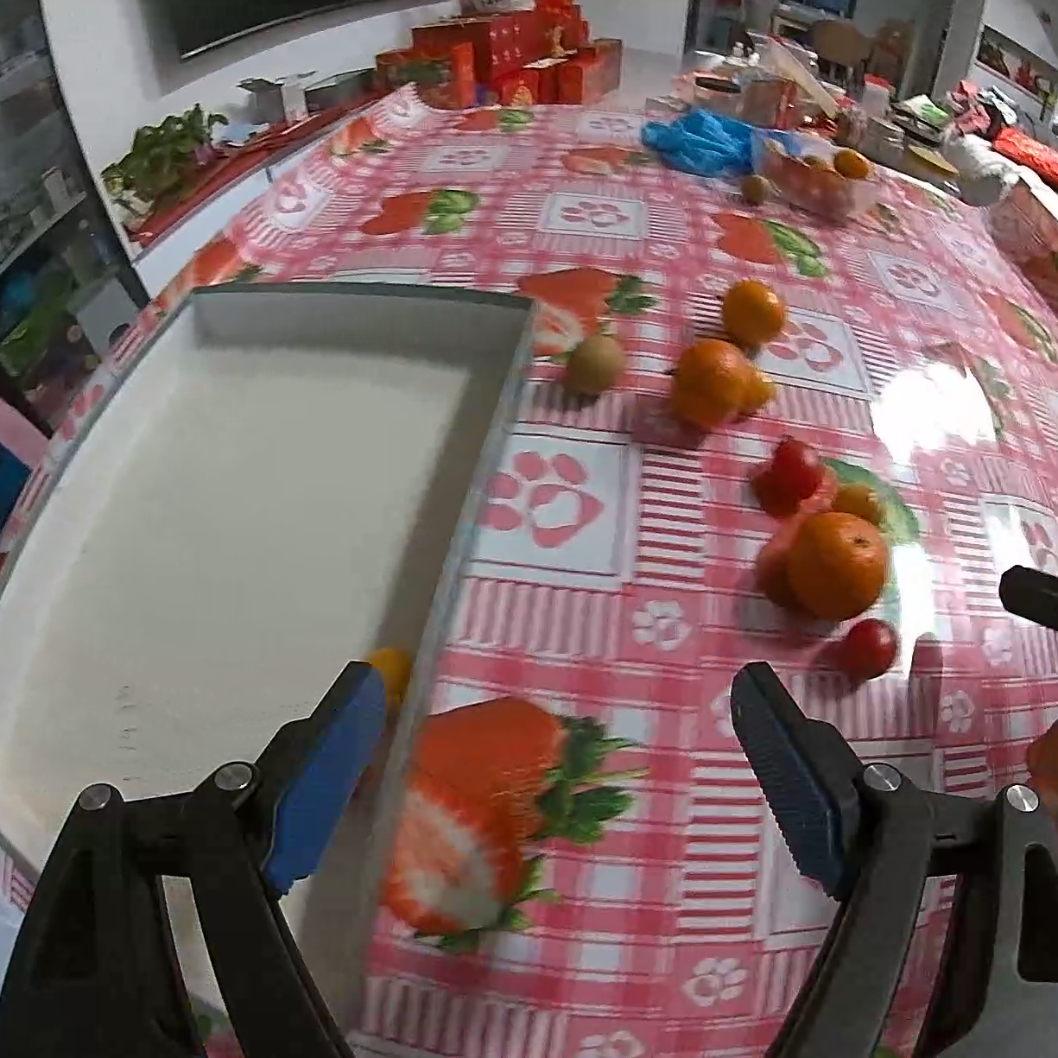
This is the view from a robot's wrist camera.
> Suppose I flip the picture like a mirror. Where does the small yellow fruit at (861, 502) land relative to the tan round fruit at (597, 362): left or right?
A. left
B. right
A. left
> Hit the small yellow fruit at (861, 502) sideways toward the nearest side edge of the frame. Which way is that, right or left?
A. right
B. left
A. right
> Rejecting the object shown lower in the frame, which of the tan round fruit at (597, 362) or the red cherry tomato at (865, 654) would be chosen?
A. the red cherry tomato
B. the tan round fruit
B. the tan round fruit
